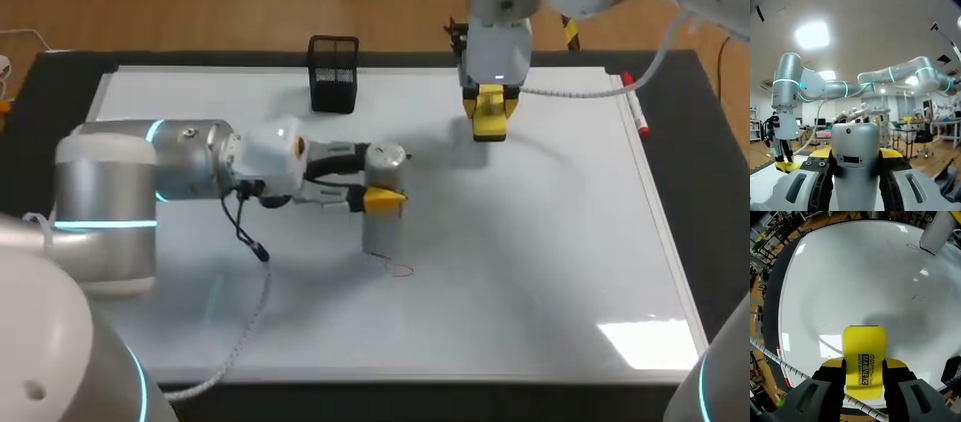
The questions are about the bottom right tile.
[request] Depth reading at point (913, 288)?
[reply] Looks like 15.8 centimetres.
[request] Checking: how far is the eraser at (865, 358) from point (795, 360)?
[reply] The distance is about 20.4 centimetres.
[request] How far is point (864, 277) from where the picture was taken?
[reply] The camera is 17.5 centimetres from point (864, 277).
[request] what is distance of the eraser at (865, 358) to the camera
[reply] Its depth is about 9.0 centimetres.
